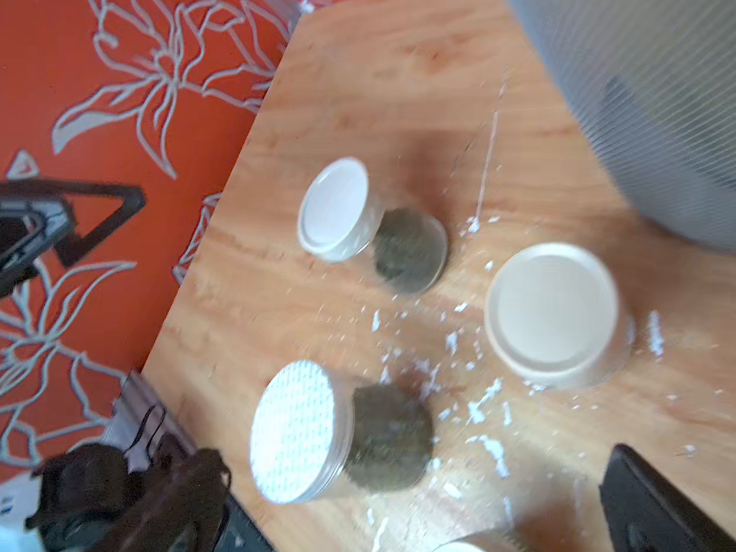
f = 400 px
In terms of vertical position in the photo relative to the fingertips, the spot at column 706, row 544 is further down.
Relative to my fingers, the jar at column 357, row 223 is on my left.
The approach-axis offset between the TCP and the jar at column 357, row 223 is 22.4 centimeters.
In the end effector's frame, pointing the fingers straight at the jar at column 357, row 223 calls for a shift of 4.8 centimeters to the left and 4.1 centimeters down.
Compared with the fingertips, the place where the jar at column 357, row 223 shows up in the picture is higher.
